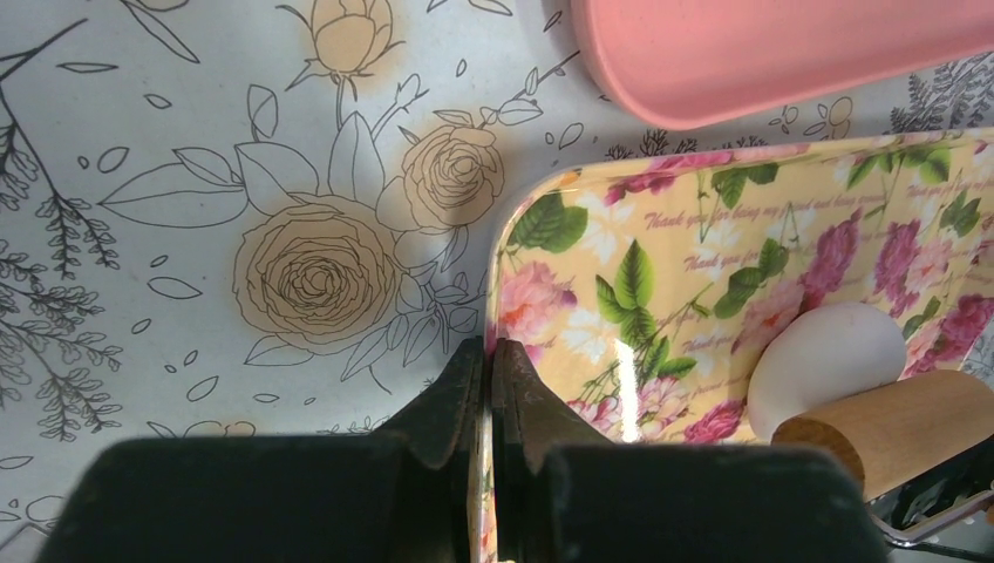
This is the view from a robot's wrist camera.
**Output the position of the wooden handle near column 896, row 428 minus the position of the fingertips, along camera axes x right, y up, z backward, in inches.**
5.6, -1.2, -1.0

